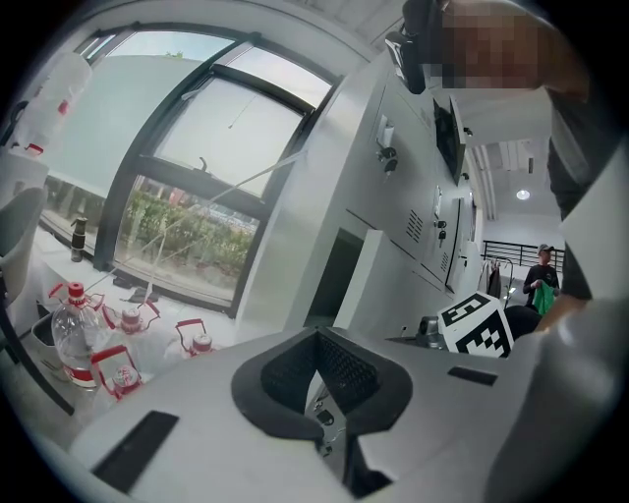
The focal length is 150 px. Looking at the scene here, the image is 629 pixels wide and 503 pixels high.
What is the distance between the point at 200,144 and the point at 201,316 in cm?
100.1

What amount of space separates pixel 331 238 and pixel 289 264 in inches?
3.81

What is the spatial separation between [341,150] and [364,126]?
6.9 centimetres

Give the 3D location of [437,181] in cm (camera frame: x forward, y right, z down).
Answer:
(37.3, 41.0, -24.0)

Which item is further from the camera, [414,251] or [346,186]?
[414,251]

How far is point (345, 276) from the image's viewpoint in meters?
0.238

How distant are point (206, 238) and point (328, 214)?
83.8 centimetres

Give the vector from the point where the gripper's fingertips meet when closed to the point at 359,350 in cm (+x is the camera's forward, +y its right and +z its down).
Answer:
(-3.9, 1.7, -0.1)

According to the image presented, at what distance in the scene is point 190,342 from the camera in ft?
1.225

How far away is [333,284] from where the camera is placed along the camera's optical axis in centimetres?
22.9

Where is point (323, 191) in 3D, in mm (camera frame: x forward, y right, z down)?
(243, 20, -109)

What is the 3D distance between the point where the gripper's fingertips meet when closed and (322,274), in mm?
111

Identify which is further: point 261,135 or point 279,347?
point 261,135

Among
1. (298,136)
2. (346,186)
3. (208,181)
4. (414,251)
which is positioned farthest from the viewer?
(298,136)

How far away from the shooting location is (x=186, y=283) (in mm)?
737

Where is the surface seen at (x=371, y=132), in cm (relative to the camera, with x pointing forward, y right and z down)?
(23.0, 11.4, -23.8)

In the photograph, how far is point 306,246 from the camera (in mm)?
228

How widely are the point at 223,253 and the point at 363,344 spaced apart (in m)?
0.921

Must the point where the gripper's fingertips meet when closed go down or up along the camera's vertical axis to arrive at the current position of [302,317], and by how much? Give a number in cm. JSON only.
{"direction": "down", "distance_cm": 4.1}

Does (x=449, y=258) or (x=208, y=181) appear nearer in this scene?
(x=449, y=258)

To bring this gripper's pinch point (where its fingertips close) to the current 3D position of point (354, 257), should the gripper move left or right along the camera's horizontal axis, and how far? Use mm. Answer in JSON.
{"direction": "right", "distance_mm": 61}

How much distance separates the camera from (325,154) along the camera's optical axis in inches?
12.49

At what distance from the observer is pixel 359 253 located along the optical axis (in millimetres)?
245

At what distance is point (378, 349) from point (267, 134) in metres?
1.147

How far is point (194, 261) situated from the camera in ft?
2.448

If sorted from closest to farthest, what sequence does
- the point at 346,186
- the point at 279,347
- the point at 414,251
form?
the point at 279,347 < the point at 346,186 < the point at 414,251

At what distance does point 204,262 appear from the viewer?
0.773m
